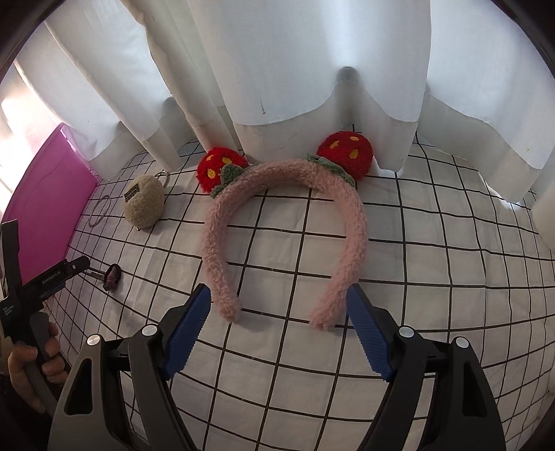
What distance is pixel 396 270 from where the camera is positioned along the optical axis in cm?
16.3

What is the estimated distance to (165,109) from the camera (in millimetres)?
264

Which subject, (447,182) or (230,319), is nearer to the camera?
(230,319)

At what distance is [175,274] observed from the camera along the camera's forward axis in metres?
0.204

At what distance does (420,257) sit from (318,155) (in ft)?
0.453

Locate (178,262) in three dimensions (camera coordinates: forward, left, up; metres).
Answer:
(0.210, 0.108, -0.028)

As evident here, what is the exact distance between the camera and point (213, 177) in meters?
0.213

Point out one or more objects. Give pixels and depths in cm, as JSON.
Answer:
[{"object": "pink headband", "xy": [284, 222], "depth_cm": 20.6}]

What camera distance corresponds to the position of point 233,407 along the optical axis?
13.5 cm

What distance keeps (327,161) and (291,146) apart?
44 mm

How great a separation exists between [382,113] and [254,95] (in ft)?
0.391

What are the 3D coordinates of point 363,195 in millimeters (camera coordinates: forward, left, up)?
(203, -85, 41)

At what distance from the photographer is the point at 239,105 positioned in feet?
0.535

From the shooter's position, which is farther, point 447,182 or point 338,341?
point 447,182

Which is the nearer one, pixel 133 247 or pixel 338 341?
pixel 338 341

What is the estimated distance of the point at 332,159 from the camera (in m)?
0.190

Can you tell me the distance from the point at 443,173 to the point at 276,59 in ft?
0.727

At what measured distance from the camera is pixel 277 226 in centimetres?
20.6
